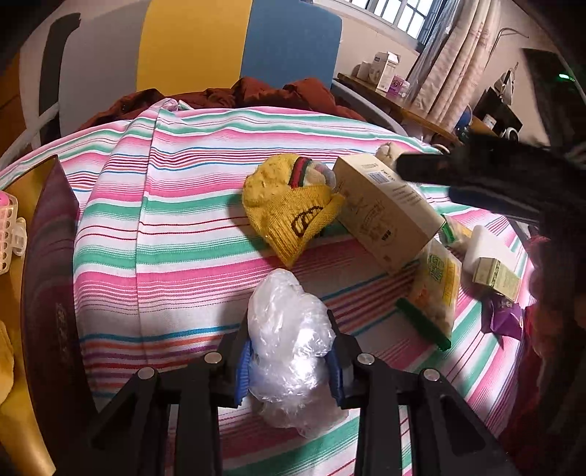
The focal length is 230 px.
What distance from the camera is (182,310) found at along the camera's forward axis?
0.384 feet

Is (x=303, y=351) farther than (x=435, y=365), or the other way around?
(x=435, y=365)

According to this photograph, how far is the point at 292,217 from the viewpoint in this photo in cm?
14.2

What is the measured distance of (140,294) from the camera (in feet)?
0.37

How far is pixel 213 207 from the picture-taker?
0.17m

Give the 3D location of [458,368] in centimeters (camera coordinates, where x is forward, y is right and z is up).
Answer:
(13.6, 14.8, -9.9)

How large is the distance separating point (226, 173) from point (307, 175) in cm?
9.2

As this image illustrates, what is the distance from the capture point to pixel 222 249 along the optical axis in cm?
14.9

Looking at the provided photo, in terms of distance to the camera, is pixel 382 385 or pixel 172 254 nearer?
pixel 382 385

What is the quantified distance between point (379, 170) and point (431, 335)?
0.14 metres

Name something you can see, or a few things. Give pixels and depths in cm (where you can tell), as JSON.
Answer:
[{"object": "crumpled clear plastic bag", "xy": [289, 330]}, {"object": "tan box", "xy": [385, 212], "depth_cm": 15.9}, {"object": "yellow knit hat", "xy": [286, 205], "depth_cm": 14.2}]

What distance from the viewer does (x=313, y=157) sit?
25.4 cm

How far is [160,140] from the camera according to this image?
0.653ft

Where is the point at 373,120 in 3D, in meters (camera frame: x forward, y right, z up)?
(0.615, 0.284, 0.447)

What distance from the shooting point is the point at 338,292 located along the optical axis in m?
0.15

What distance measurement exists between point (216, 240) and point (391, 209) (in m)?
0.13

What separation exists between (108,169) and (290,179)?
0.18 metres
